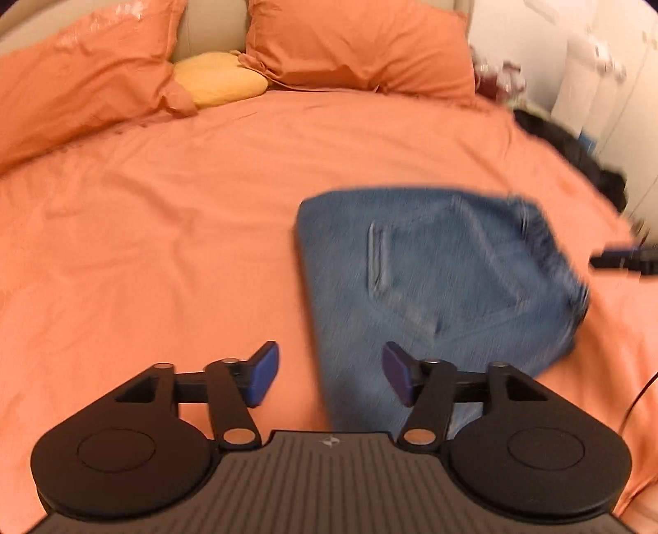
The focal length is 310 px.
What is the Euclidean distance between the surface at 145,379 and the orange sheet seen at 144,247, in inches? 10.9in
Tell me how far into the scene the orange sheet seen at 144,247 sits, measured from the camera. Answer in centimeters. 30.1cm
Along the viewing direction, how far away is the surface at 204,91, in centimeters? 50.1cm
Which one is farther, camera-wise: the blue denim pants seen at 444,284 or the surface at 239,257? The surface at 239,257
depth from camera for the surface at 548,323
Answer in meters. 0.247m
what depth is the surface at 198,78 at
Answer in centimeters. 50.6cm
